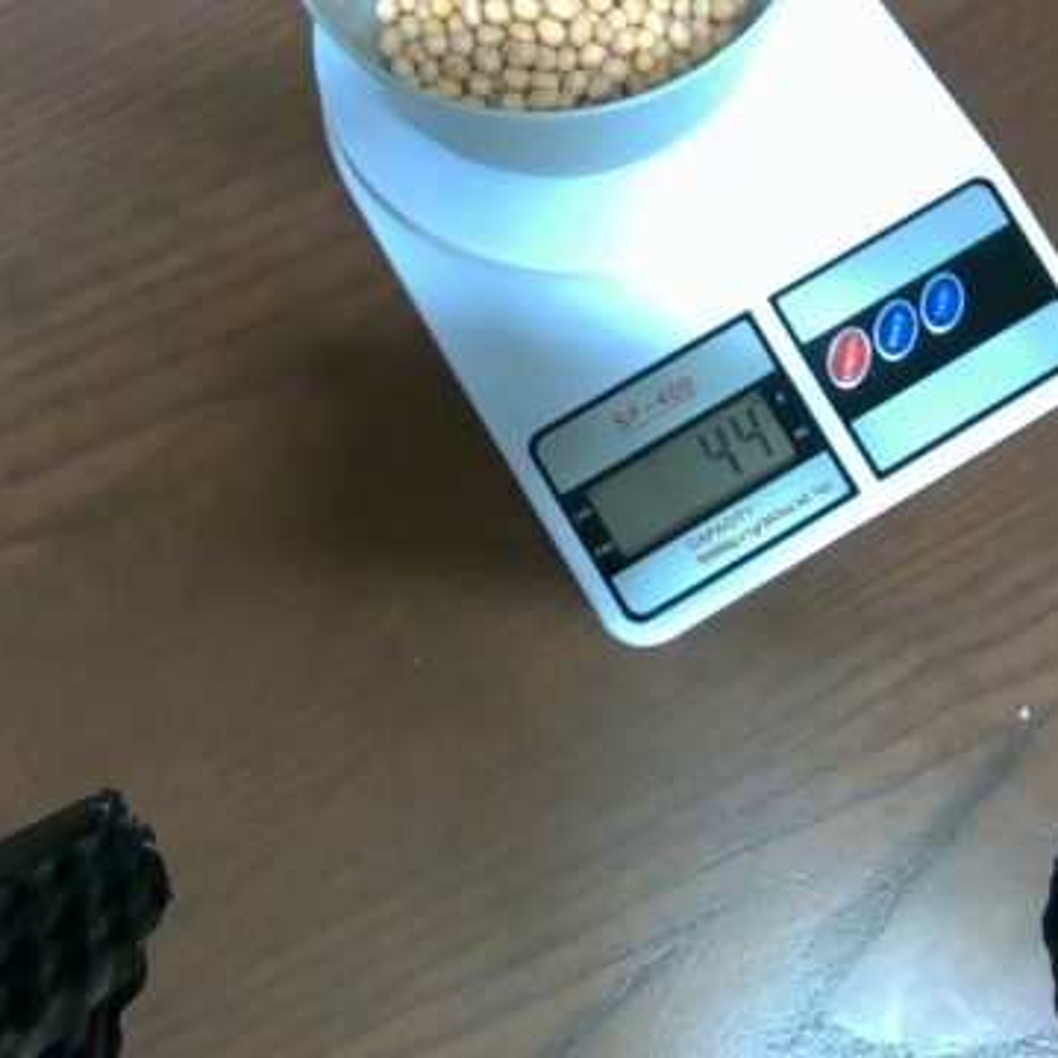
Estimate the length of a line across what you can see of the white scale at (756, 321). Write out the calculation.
Physical span ~ 15.0 cm
Edges: (450, 363), (932, 74)
Span in the image = sqrt((932 - 450)**2 + (363 - 74)**2) = 562 px
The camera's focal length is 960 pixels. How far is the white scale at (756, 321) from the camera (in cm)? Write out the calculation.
Distance from the camera = focal length * physical span / span in the image = 960 * 15.0 / 562 = 25.6 cm
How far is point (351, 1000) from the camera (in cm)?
24.3
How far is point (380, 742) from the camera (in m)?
0.254
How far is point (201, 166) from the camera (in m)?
0.285
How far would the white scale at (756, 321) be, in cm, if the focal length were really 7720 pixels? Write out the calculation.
Distance from the camera = focal length * physical span / span in the image = 7720 * 15.0 / 562 = 206.0 cm
